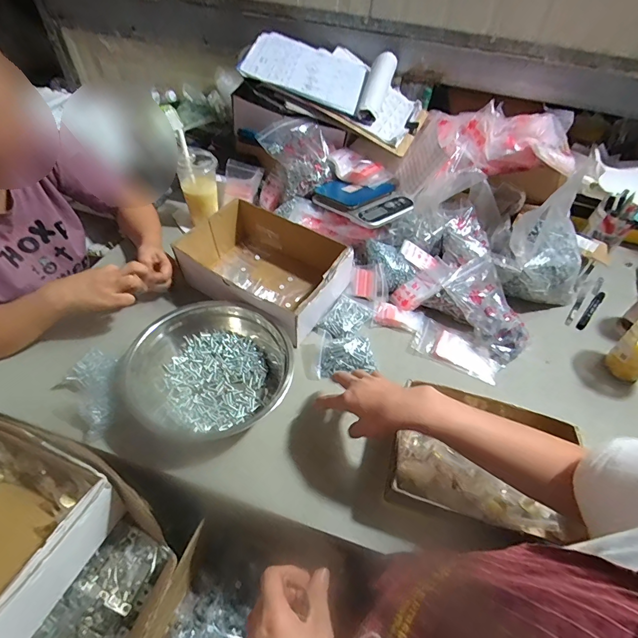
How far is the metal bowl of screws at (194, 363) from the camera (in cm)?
62.5
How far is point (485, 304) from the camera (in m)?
0.704
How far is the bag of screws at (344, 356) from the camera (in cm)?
67.4
